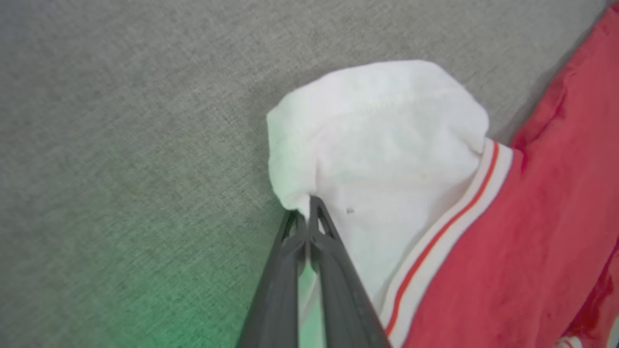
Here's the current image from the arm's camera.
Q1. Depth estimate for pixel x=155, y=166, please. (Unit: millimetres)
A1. 107 mm.

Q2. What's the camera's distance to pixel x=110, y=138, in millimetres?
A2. 105 mm.

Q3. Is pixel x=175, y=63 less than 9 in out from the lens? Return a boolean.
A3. True

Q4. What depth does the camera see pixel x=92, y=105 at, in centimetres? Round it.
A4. 10 cm.

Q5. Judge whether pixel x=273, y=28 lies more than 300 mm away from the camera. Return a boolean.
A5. False

